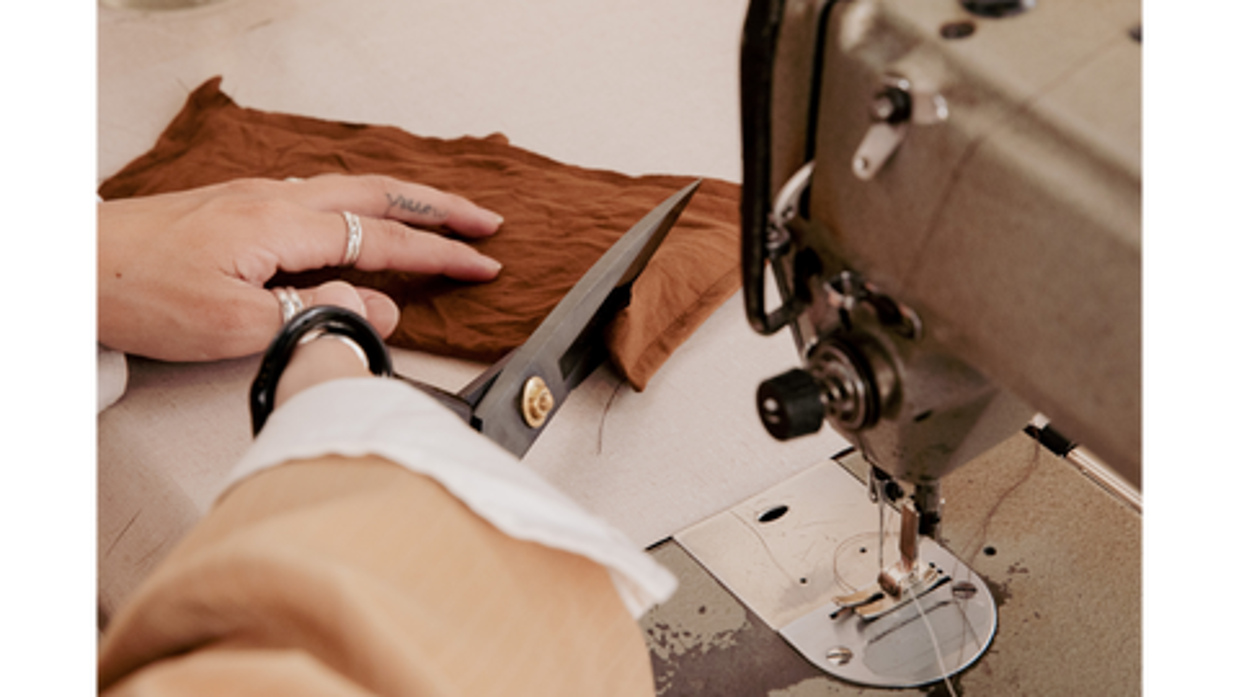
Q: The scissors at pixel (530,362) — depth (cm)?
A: I'd estimate 59.2 cm.
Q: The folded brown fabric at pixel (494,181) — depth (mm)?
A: Roughly 793 mm.
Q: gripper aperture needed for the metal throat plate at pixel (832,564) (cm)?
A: Approximately 5.8 cm.
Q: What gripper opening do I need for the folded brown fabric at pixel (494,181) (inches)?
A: About 4.2 in across.
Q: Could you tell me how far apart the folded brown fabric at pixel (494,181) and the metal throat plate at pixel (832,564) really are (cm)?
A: About 31.0 cm.
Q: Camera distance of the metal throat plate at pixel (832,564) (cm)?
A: Depth: 56.8 cm.
